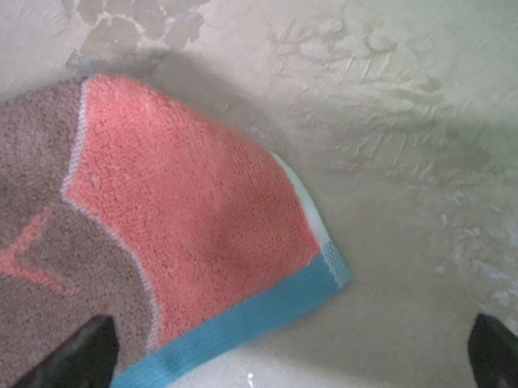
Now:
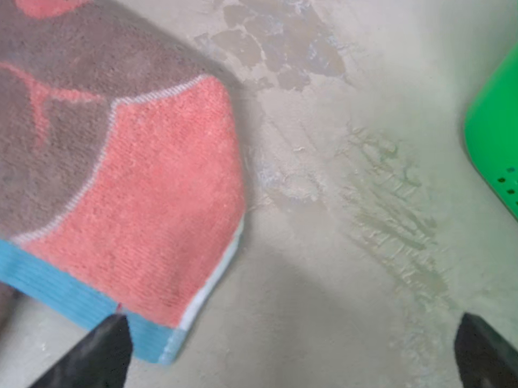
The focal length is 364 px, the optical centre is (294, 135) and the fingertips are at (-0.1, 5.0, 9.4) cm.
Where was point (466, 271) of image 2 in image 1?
[510, 114]
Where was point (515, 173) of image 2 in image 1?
out of view
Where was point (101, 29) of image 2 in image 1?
out of view
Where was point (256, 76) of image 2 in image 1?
[143, 58]
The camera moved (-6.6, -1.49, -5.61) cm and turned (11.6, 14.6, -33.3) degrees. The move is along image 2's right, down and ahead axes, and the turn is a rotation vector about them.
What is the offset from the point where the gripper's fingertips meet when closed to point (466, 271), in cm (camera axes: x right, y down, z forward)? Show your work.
In image 1: (510, 114)
Lens distortion: small
Without the rotation = (510, 114) rotated by (-11.6, -14.6, 33.3) degrees = (367, 272)
Shift in x = 367 - 466 = -99 px
Pixels from centre = 367 - 294 = 73 px
Depth = (focal length · move right - pixels from centre · move ahead) / shift = (364 · (-6.6) - 73 · (-5.61)) / (-99) = (-2402.4 - (-409.53)) / (-99) = -1992.87 / (-99) = 20.1 cm
Right of the camera ≈ 9.5 cm
Down from the camera ≈ 7.1 cm
From the fingertips = (right, down, depth) - fingertips = (9.5, 7.1, 20.1) - (-0.1, 5.0, 9.4) = (9.6, 2.1, 10.7) cm
Between the fingers? no
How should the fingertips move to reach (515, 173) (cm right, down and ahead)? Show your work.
In image 1: out of view, so can't triangulate
Estimated depth ≈ 19.0 cm
Right of the camera = (x - centre x) · depth / focal length = (515 - 294) · 19.0 / 364 = 11.5 cm
Down from the camera = (y - centre y) · depth / focal length = (173 - 135) · 19.0 / 364 = 2.0 cm
From the fingertips = (right, down, depth) - fingertips = (11.5, 2.0, 19.0) - (-0.1, 5.0, 9.4) = (11.6, -3.0, 9.6) cm
Between the fingers? no
